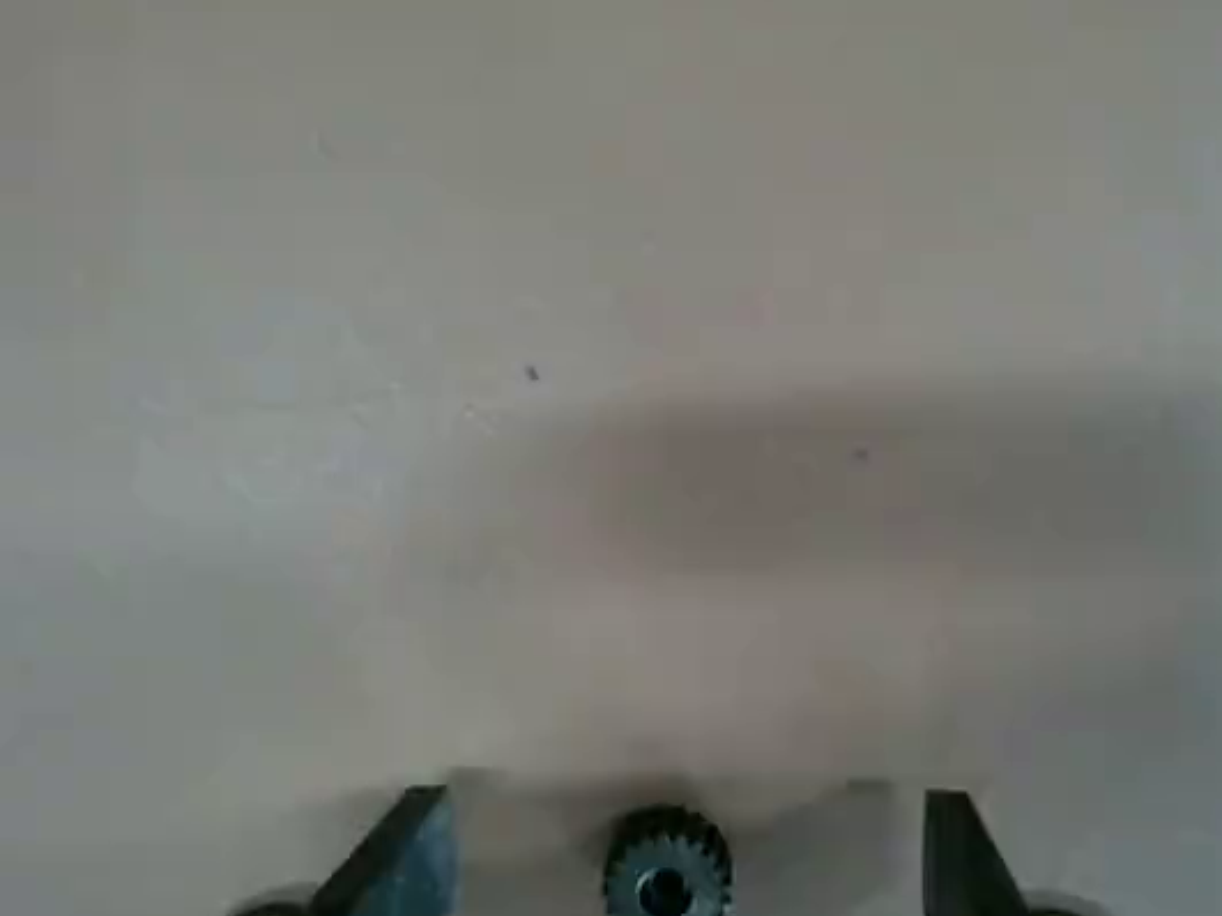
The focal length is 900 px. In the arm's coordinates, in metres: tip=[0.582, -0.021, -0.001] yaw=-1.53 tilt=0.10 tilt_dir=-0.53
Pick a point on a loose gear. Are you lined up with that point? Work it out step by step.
Loose gear: at (666, 878)
Going straight down, the gripper lands at: (693, 810)
Error right in the picture ≈ -0.004 m
Error up in the picture ≈ -0.010 m
Picture right, in the arm's axes = (cos(yaw), sin(yaw)) = (cos(-1.53), sin(-1.53)) = (0.041, -0.999)
Picture up, in the arm's axes = (-sin(yaw), cos(yaw)) = (0.999, 0.041)
Move = error right × picture right + error up × picture up = -0.004 × (0.041, -0.999) + (-0.010) × (0.999, 0.041) = (-0.010, 0.004) m
New position = tip + move = (0.582, -0.021) + (-0.010, 0.004) = (0.572, -0.017) m
Length of the move = √((-0.010)² + 0.004²) = 0.011 m
Lined up (within 0.02 m)? 0.011 < 0.02, so yes
